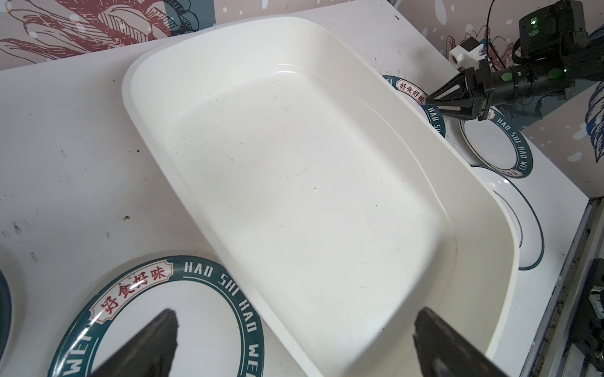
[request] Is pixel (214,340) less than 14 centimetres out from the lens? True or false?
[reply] False.
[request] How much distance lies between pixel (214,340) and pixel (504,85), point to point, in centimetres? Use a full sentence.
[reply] distance from pixel (214,340) to pixel (504,85) is roughly 56.8 centimetres
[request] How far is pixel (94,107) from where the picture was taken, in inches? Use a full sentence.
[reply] Pixel (94,107) appears at a camera distance of 12.5 inches.
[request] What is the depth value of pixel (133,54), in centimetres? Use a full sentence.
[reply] Pixel (133,54) sits 36.8 centimetres from the camera.
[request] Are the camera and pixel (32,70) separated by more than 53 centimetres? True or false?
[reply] False.
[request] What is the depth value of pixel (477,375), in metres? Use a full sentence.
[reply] From the lens, pixel (477,375) is about 0.067 metres away.
